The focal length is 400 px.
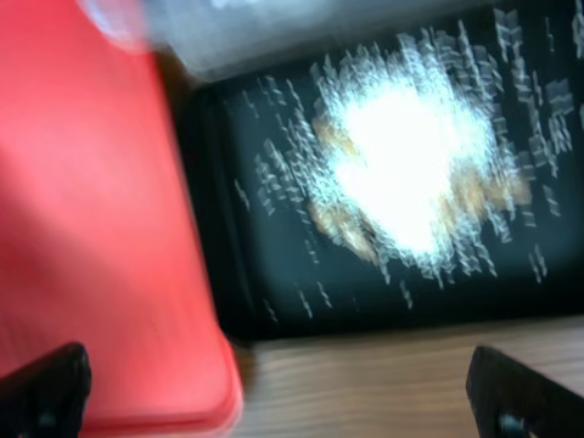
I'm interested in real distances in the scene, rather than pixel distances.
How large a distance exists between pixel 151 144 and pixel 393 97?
0.180m

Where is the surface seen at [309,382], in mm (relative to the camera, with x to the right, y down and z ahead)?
(13, 127, 306)

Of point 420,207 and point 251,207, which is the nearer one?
point 420,207

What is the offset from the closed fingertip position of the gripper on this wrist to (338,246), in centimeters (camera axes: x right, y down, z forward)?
(3.6, -1.5, 18.6)

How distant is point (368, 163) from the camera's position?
10.37 inches

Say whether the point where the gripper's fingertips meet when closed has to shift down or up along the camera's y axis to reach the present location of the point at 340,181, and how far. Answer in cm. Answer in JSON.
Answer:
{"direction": "up", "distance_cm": 6.0}

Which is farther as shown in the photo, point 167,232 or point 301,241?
point 167,232

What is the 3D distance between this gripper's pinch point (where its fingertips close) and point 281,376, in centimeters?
23.3

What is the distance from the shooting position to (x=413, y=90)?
251 mm

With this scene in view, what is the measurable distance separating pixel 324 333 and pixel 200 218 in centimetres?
12.3

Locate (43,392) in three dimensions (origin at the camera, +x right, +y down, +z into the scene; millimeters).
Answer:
(-48, 34, 74)

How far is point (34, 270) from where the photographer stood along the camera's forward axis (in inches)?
13.56

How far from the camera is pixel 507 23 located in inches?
9.26

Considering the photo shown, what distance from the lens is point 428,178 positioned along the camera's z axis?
0.838 ft

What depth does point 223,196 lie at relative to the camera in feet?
0.954

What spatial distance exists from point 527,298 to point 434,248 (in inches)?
2.59

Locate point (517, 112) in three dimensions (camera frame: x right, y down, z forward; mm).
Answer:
(137, -65, 242)

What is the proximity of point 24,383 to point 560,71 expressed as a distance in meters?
0.288

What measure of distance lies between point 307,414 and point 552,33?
307 mm

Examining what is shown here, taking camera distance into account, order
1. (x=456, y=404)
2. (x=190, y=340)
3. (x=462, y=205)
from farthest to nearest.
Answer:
1. (x=190, y=340)
2. (x=456, y=404)
3. (x=462, y=205)

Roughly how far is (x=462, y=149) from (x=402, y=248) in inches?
2.94

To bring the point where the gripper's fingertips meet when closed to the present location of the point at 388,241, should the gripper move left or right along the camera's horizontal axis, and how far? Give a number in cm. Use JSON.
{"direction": "right", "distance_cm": 6.9}

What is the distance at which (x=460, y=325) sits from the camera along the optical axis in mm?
273

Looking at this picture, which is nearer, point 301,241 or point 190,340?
point 301,241

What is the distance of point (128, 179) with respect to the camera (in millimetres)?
308

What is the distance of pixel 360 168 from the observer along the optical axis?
10.45 inches

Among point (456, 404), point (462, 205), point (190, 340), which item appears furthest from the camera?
point (190, 340)
